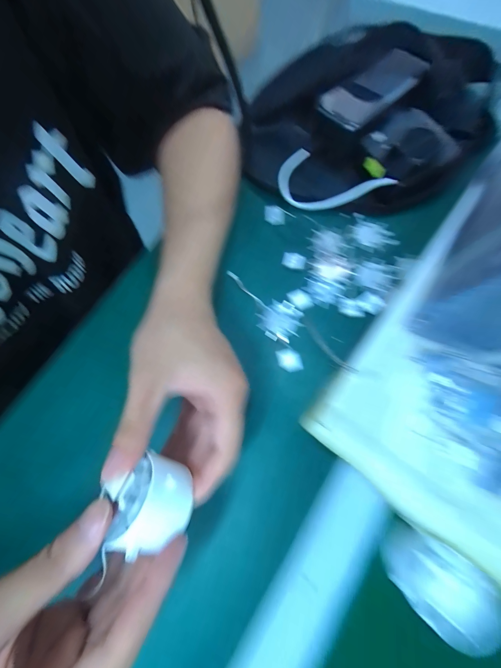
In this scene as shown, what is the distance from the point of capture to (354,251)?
10.45 inches

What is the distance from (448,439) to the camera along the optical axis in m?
0.189

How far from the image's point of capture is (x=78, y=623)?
5.51 inches

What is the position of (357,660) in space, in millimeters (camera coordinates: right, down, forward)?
(87, 265, 198)

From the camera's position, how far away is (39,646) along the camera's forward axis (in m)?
0.131

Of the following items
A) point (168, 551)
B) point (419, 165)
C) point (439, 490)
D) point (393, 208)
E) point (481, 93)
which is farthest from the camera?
point (481, 93)

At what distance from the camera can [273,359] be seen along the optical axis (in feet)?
0.797

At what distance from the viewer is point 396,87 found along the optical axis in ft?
0.875

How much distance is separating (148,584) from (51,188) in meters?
0.273

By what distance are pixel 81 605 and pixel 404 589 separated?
216mm

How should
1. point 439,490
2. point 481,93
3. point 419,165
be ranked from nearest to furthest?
1. point 439,490
2. point 419,165
3. point 481,93

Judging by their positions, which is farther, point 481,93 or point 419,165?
point 481,93

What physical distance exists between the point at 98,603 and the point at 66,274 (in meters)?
0.246

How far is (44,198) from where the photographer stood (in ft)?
0.611

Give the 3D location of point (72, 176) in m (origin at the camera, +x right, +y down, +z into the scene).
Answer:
(-0.148, -0.131, 0.203)

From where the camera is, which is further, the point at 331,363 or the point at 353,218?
the point at 353,218

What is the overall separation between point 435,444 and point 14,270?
367 millimetres

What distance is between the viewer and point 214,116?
0.230m

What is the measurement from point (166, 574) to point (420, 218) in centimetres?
36.8

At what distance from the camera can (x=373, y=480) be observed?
7.60 inches

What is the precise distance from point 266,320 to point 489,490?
21.3cm

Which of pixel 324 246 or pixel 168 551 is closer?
pixel 168 551

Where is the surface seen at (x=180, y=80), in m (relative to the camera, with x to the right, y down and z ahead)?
(-0.059, -0.212, 0.205)
